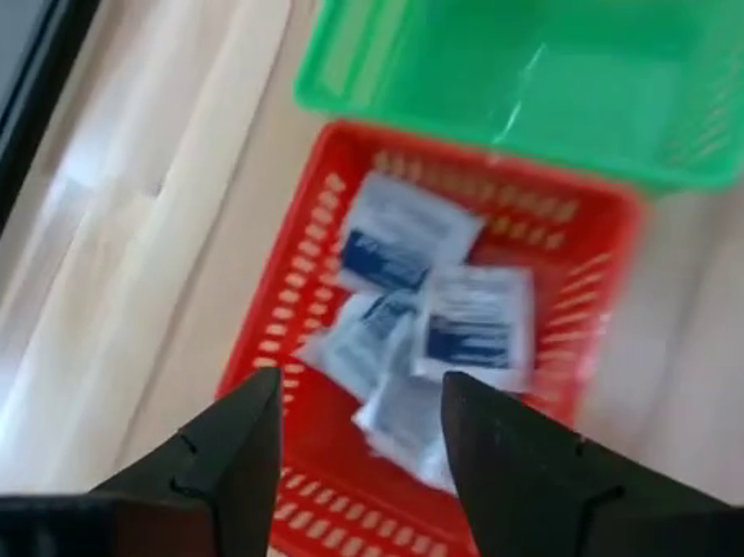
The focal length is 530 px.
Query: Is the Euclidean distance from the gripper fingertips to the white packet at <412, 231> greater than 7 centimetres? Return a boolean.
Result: true
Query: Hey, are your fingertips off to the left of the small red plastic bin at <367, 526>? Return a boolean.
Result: true
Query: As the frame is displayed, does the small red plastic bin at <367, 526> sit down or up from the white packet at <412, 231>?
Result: down
